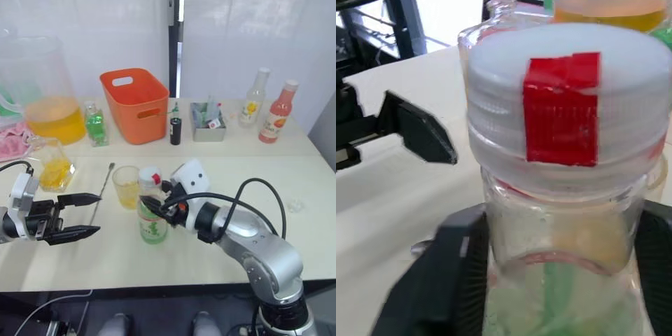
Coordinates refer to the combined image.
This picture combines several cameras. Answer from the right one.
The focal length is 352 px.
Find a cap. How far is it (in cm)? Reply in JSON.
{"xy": [569, 95], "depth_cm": 5.5}
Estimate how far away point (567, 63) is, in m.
0.060
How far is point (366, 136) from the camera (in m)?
0.213
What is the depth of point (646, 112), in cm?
5.9
